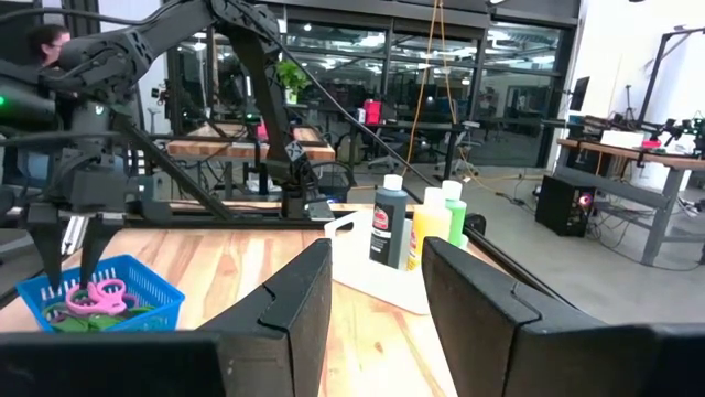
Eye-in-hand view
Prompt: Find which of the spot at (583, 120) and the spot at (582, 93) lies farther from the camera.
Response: I'd go with the spot at (582, 93).

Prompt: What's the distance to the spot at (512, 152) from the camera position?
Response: 5.03 m from the camera.

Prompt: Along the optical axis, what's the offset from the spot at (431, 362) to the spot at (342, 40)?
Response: I'd say 4.02 m.

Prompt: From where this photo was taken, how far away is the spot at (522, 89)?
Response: It's 4.83 m away.

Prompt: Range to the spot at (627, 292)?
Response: It's 2.43 m away.

